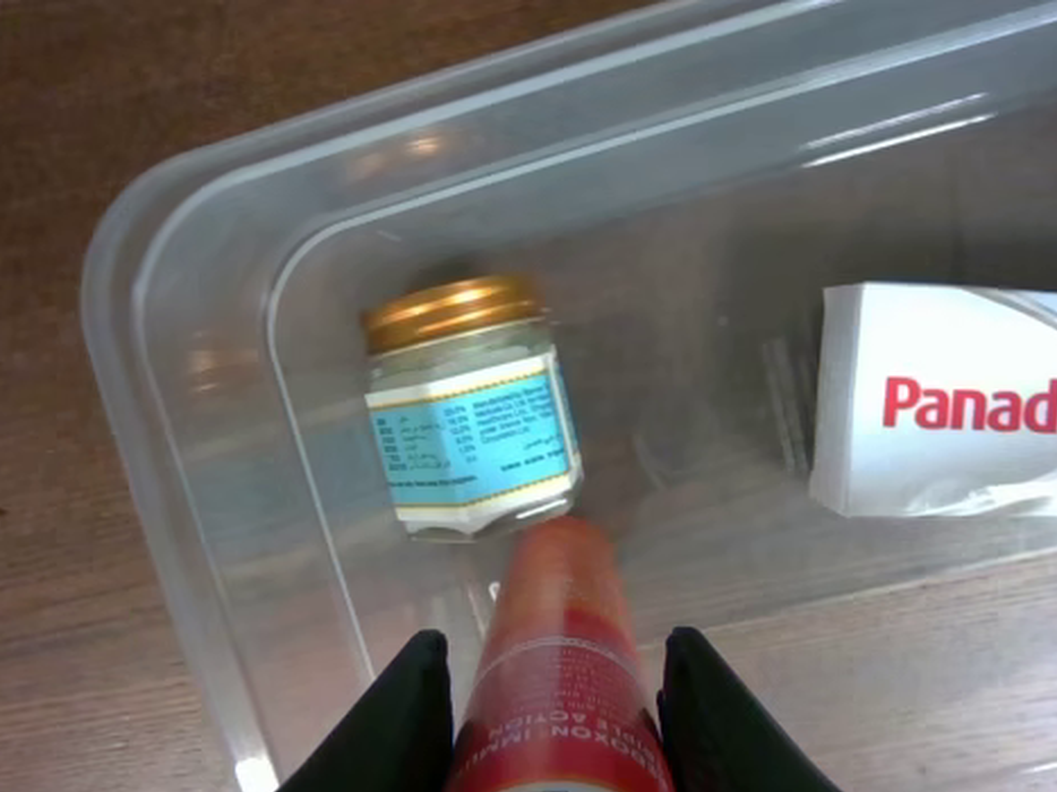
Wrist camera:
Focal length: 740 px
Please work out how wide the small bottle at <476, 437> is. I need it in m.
0.040 metres
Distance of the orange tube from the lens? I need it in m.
0.071 metres
